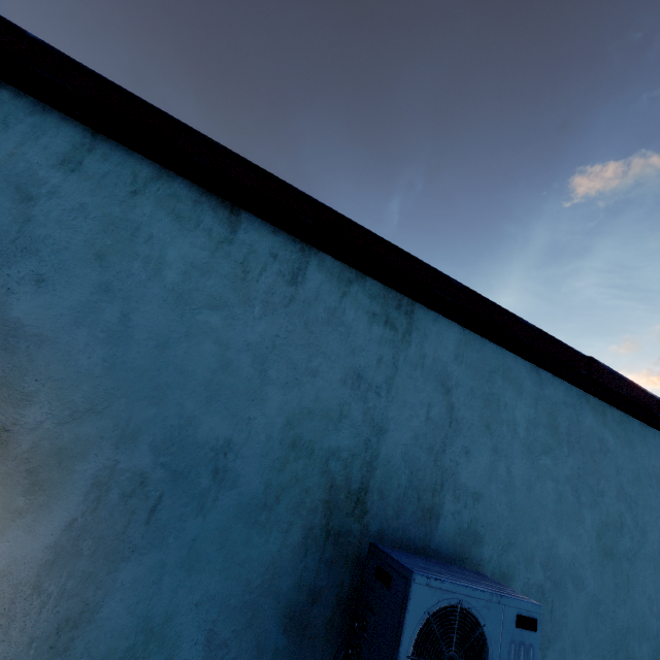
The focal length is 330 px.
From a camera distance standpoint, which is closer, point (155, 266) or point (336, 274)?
point (155, 266)

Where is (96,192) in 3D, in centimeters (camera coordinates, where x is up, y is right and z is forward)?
(69, -117, 165)

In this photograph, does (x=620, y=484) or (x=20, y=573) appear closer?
(x=20, y=573)

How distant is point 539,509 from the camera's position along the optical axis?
89.2 inches

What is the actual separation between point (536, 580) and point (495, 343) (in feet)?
5.07

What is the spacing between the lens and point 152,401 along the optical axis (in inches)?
60.3

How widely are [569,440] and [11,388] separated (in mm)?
3416

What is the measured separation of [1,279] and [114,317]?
17.8 inches

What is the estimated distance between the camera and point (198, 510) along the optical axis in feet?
4.92

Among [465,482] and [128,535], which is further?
[465,482]

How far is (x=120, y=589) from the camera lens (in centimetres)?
134

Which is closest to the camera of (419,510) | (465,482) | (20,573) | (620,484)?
(20,573)

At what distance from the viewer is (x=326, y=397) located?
1862 mm

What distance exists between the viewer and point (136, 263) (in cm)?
164

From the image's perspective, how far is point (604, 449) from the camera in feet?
8.76

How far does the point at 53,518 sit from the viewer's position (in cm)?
131

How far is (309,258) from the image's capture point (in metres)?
2.03

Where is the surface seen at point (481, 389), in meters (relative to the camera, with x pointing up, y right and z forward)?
(-0.42, 1.06, 2.31)

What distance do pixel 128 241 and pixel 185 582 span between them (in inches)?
62.7

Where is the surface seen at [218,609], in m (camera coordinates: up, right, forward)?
(-1.23, -0.49, 1.44)

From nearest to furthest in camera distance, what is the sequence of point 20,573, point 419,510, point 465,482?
point 20,573 < point 419,510 < point 465,482

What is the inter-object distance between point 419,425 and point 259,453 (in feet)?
3.25

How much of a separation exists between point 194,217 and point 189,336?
2.20 feet
